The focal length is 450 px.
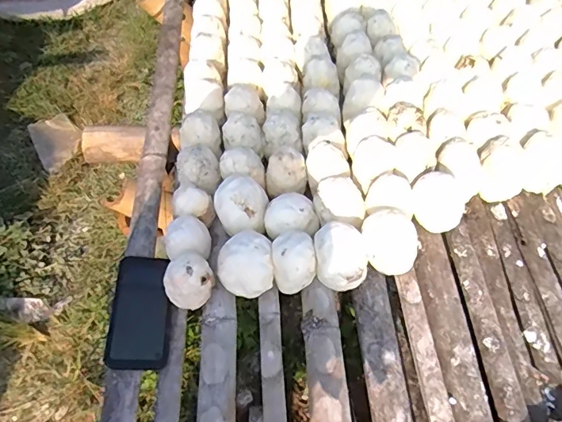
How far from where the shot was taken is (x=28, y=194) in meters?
1.705

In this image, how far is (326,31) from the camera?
3.221 feet

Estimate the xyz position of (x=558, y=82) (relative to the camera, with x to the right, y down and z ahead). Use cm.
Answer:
(51.6, -23.8, 81.7)

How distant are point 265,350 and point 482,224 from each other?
0.422 meters

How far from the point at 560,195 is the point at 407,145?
29.7 centimetres

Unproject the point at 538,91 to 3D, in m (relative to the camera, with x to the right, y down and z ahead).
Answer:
(0.477, -0.221, 0.814)

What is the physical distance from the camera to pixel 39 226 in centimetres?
157.0

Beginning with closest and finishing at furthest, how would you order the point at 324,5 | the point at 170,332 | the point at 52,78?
the point at 170,332, the point at 324,5, the point at 52,78

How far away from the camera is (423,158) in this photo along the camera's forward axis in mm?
733

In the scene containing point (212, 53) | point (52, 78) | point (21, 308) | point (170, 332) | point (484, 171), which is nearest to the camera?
point (170, 332)

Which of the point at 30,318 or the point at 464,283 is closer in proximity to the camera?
the point at 464,283

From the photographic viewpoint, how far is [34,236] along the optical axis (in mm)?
1557

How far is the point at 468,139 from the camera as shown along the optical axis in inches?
30.83

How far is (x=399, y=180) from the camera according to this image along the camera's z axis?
2.264 ft

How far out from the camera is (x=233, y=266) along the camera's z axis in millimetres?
630

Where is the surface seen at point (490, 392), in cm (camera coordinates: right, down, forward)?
(28.4, 24.6, 59.8)

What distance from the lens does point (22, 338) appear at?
1.365 metres

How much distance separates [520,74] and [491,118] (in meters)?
0.144

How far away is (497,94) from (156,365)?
2.452ft

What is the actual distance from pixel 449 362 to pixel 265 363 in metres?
0.252

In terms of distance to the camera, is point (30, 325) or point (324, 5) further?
point (30, 325)

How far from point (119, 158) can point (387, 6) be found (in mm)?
679

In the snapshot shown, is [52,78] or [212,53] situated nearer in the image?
[212,53]
